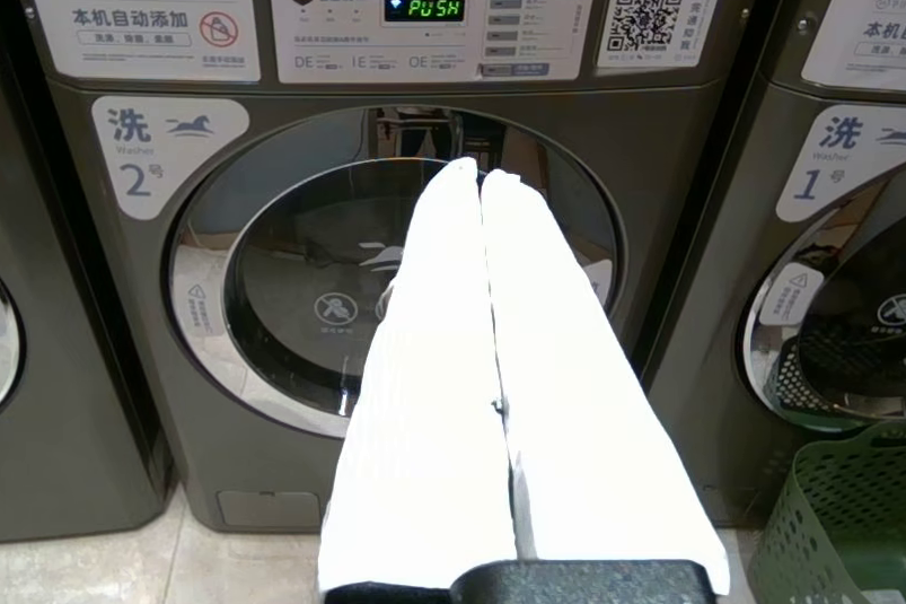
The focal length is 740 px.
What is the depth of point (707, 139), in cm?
84.0
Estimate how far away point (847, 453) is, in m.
1.078
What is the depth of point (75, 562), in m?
1.199
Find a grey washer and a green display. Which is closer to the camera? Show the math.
Grey washer: at (744, 401), depth ≈ 102.6 cm
Green display: at (407, 9), depth ≈ 64.6 cm
Comparison: 64.6 < 102.6
Answer: green display
